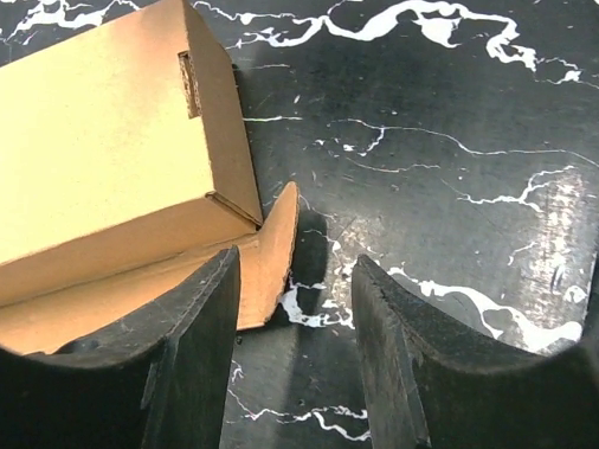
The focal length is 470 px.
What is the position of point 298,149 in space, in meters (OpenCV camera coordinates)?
(0.000, -0.034, 0.212)

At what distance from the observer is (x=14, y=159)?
18.7 centimetres

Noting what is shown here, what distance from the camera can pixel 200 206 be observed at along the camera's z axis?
0.551 ft

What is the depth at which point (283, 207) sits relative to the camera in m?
0.185

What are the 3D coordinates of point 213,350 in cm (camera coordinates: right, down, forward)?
(-1.9, 2.8, 10.6)

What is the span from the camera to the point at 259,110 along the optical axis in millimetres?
222

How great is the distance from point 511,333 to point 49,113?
202mm

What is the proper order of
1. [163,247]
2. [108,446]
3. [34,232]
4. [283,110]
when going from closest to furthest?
[108,446] → [34,232] → [163,247] → [283,110]

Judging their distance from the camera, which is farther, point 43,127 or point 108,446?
point 43,127

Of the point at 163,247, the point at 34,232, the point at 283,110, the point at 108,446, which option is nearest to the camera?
the point at 108,446

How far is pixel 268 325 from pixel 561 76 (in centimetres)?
16.1

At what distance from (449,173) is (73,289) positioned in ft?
0.582

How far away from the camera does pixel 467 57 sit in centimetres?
20.2

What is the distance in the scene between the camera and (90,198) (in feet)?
0.565

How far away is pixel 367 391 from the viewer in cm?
11.4

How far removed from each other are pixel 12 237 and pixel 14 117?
53mm

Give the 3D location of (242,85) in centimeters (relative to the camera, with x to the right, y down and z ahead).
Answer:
(-2.9, -6.9, 22.8)

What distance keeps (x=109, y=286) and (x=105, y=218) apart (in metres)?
0.056

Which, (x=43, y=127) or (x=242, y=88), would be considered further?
(x=242, y=88)

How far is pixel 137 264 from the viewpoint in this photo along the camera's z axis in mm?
208

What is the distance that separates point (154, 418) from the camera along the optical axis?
0.213 ft

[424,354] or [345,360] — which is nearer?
[424,354]

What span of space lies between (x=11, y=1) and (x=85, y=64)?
15.6 cm
